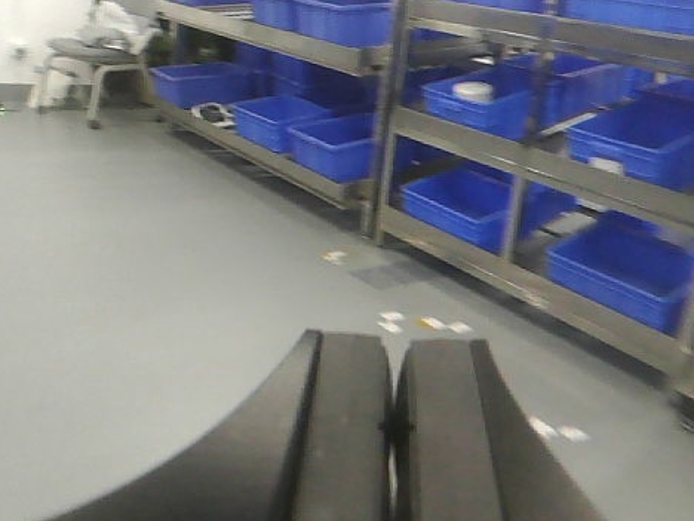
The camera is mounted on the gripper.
In the actual world, pixel (547, 184) is how far from pixel (147, 451)? 1.37 m.
In the actual world, pixel (687, 500) is how far from pixel (543, 66)? 1.27 m.
In the actual world, pixel (418, 257) is how far from pixel (493, 91)? 0.66 m.
Range to pixel (543, 66)? 2.21 m.
